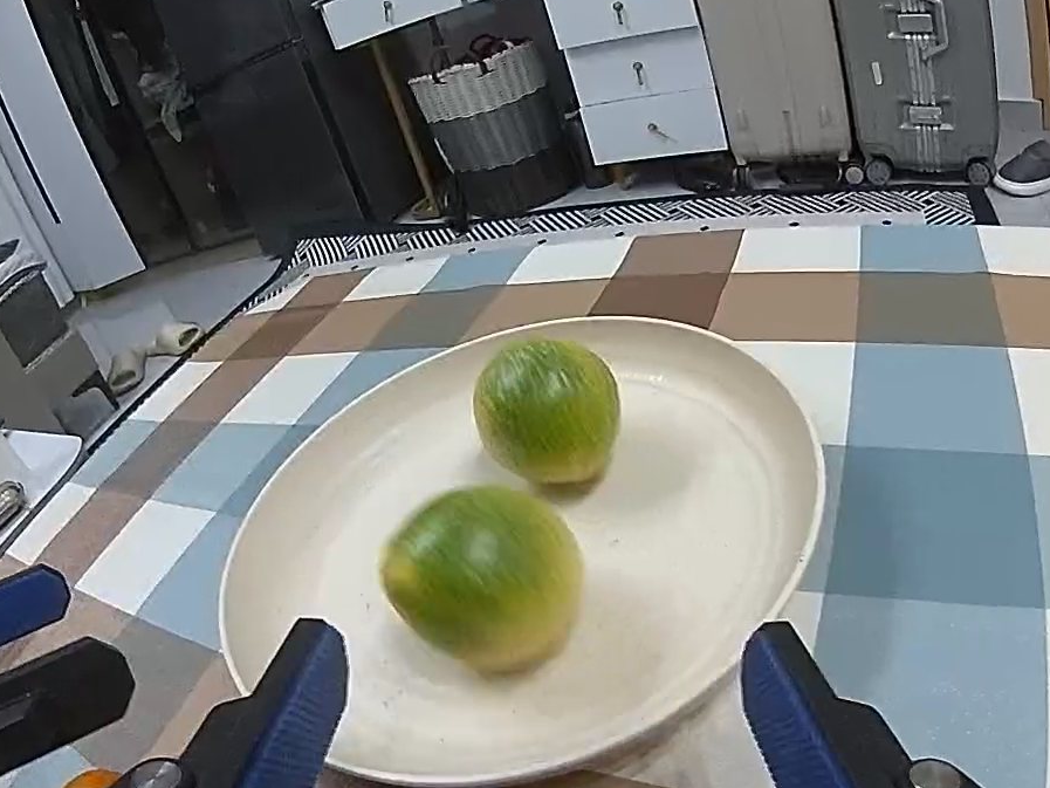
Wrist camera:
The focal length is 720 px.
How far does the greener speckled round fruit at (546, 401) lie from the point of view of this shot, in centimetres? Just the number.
24.4
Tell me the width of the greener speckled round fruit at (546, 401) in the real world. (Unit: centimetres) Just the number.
5.2
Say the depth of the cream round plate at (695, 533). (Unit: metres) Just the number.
0.234
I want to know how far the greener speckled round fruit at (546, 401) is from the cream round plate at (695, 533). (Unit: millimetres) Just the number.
67
